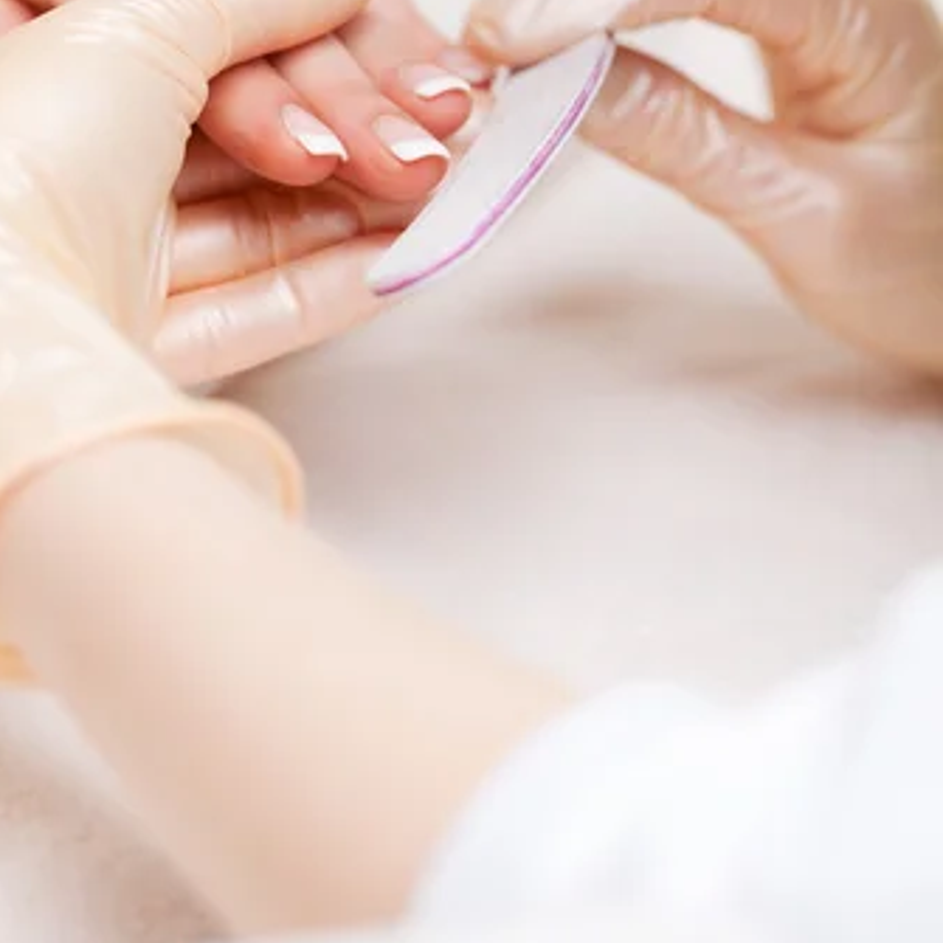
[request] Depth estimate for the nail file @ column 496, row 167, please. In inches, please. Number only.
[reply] 26.7
